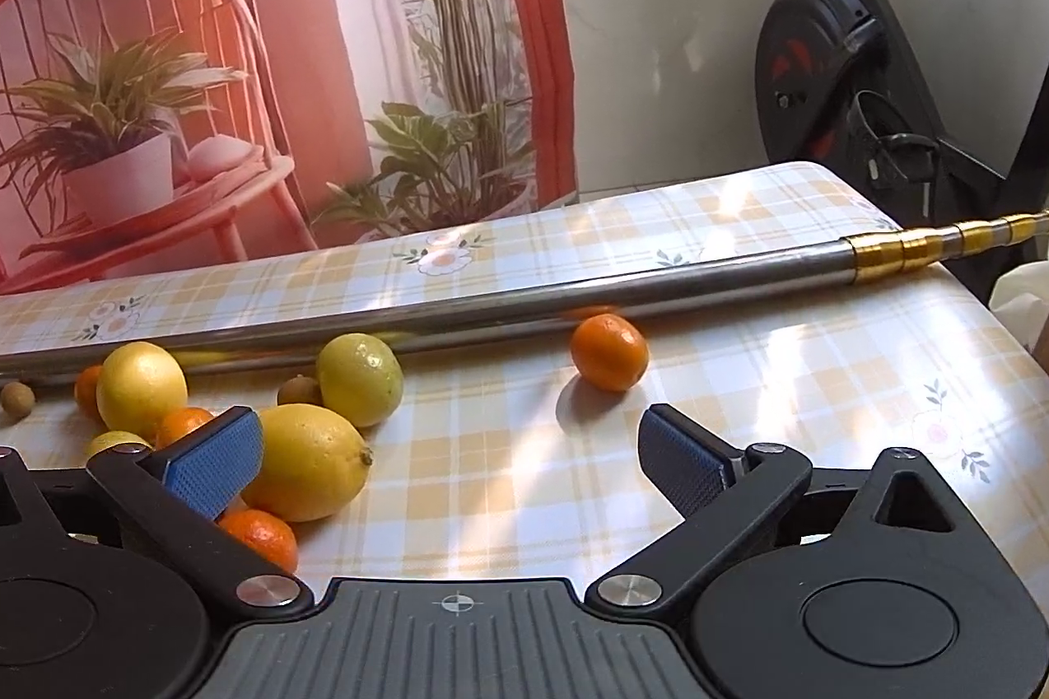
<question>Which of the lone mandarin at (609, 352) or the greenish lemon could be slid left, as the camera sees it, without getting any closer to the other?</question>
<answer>the greenish lemon</answer>
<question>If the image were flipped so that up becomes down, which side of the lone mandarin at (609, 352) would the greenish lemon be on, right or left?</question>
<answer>left</answer>
